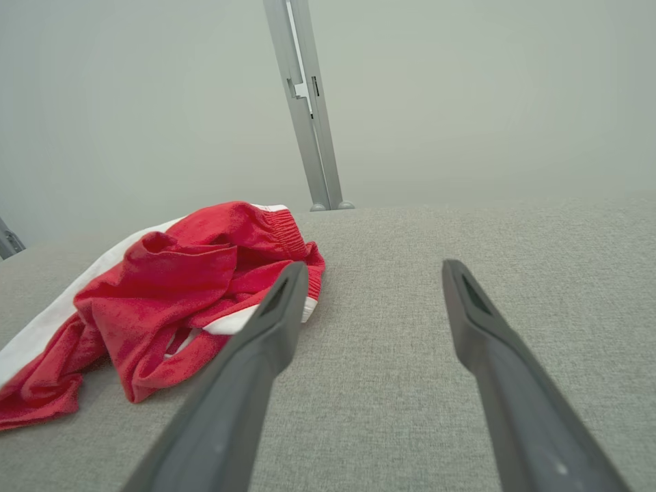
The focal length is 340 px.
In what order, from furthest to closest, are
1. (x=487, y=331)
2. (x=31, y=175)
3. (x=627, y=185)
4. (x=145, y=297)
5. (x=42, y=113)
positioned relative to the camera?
1. (x=31, y=175)
2. (x=42, y=113)
3. (x=627, y=185)
4. (x=145, y=297)
5. (x=487, y=331)

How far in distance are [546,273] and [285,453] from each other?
0.230 meters

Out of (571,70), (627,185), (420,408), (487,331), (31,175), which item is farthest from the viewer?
(31,175)

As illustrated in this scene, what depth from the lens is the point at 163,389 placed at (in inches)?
9.37

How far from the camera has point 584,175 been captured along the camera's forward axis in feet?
1.994

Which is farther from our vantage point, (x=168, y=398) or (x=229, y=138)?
(x=229, y=138)

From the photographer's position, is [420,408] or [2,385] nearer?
[420,408]

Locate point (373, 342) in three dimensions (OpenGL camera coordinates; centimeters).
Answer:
(3.2, -6.7, -23.2)

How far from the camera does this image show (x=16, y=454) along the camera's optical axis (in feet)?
0.733

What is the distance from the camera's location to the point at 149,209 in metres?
0.897

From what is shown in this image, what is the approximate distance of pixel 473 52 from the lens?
1.814 ft

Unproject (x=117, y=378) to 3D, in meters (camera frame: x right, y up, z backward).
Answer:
(-0.151, -0.095, -0.256)

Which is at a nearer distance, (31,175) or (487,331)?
(487,331)

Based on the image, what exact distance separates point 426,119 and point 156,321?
579mm

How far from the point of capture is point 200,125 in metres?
0.745

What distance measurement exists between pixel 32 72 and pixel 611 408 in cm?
111.0

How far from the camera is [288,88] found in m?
0.660

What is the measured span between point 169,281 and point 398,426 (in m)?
0.167

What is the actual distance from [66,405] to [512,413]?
10.91 inches

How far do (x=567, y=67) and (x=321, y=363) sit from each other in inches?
25.14

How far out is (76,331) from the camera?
0.240 metres

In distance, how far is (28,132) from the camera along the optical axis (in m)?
0.859

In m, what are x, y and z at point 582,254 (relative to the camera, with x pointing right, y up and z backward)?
(0.219, -0.008, -0.267)
